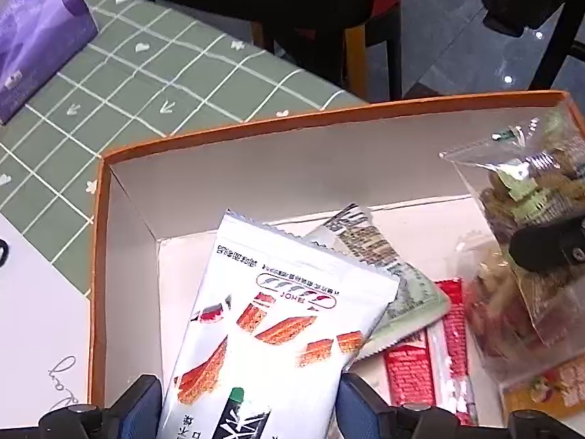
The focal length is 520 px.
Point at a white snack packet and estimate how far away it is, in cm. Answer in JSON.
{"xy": [272, 328], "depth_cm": 14.9}
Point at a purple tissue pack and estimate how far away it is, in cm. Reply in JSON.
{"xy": [25, 33], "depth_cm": 44.3}
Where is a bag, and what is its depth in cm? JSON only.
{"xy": [533, 198], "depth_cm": 16.9}
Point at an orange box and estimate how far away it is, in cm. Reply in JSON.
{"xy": [320, 119], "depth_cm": 27.9}
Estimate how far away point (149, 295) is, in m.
0.340
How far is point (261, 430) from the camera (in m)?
0.141
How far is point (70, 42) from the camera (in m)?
0.483
